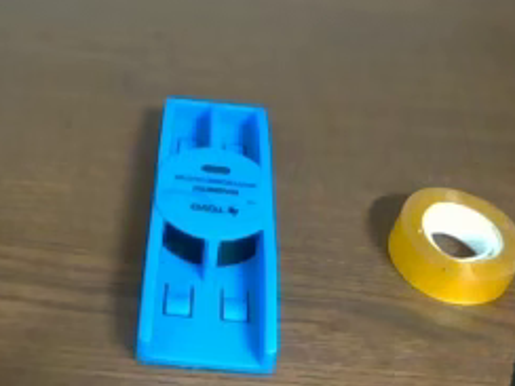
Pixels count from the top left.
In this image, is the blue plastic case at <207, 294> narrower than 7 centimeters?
Yes.
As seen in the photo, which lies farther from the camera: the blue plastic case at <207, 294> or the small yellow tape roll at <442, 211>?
small yellow tape roll
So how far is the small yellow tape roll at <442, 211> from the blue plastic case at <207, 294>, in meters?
0.121
